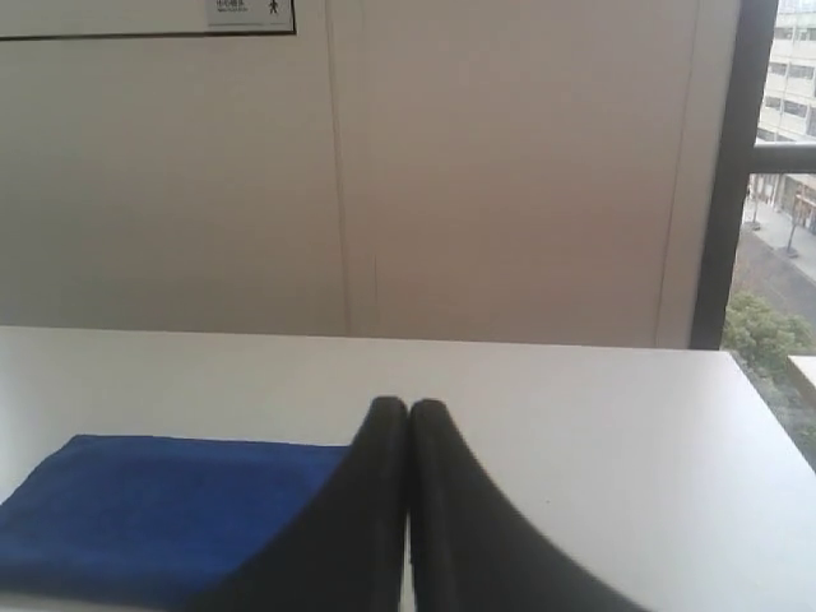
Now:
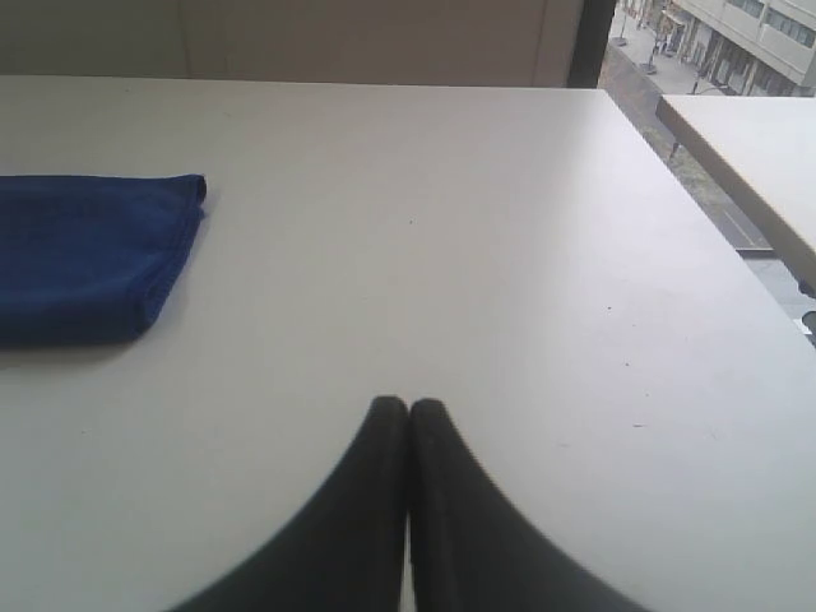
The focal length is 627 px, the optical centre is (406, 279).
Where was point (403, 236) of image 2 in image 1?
[539, 512]
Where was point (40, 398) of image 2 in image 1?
out of view
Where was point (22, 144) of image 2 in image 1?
[228, 408]
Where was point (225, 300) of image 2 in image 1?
hidden
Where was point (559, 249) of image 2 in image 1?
[688, 534]
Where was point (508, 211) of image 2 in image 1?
[636, 486]
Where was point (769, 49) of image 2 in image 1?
out of view
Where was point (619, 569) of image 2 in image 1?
out of view
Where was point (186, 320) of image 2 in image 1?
hidden
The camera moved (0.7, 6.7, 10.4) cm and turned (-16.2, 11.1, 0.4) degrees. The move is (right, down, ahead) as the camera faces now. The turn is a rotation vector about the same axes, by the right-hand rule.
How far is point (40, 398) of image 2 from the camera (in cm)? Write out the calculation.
Same point in image 1: out of view, so can't triangulate
Estimated depth ≈ 32.0 cm
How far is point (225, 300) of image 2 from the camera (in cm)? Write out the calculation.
Same point in image 1: hidden, so can't triangulate
Estimated depth ≈ 38.9 cm
